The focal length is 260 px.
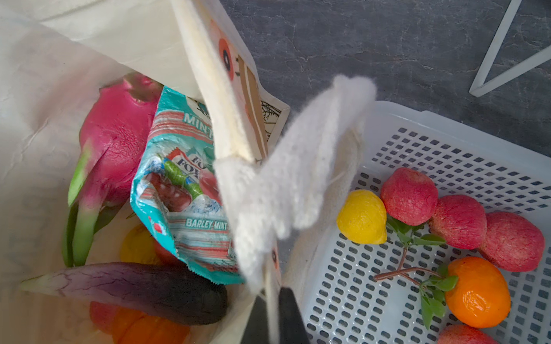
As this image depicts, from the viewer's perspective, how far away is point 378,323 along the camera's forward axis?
1.029ft

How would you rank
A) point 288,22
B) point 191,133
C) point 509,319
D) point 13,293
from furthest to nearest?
point 288,22, point 509,319, point 13,293, point 191,133

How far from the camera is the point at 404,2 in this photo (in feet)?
1.197

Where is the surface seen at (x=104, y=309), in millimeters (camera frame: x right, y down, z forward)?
(-159, 119, 249)

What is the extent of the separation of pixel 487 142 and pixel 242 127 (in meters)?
0.248

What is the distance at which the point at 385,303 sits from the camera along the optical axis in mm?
315

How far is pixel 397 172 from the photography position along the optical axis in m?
0.289

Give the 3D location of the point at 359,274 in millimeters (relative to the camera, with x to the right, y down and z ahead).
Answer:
(102, 116, 327)

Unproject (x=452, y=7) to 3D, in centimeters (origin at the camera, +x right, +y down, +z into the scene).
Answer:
(25.1, -22.0, 35.9)

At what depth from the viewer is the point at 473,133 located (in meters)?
0.235

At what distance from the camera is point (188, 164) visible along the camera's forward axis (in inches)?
6.98

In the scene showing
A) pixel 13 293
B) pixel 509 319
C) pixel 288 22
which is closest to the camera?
pixel 13 293

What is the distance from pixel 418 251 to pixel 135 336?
0.307 meters

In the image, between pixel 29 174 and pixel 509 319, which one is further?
pixel 509 319

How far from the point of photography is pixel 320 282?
32.2 cm

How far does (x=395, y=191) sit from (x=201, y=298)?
0.697ft

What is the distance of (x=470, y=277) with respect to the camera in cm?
26.6

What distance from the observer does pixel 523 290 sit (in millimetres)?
285

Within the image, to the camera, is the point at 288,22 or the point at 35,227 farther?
the point at 288,22

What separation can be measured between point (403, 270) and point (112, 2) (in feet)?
1.120

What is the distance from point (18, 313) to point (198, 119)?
0.701 feet

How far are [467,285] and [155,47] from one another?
0.329 m

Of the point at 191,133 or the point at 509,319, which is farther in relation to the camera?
the point at 509,319
